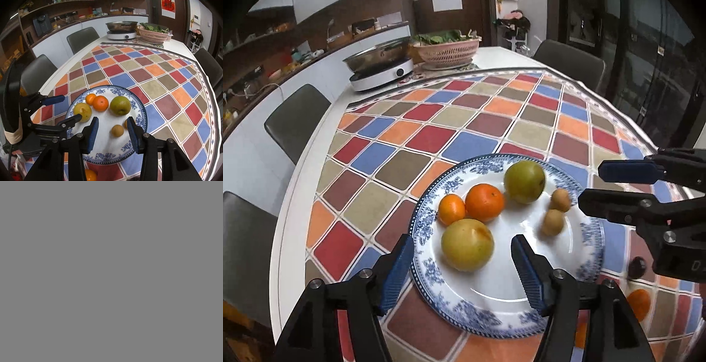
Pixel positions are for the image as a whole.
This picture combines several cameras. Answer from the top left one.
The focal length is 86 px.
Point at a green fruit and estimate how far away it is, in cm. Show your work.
Position in the image: (120, 105)
Endpoints: (109, 105), (131, 105)
Size in pixels = 131 - 109 = 22 px
Actual size ≈ 4.9 cm
Distance = focal length · actual size / size in pixels = 86 · 4.9 / 22 = 19.2 cm
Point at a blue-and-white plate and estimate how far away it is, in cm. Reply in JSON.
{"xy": [105, 153], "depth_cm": 15.7}
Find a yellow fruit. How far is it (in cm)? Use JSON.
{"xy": [82, 112], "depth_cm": 18.7}
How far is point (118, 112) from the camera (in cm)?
19.0
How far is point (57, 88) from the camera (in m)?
0.319
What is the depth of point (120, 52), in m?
0.423
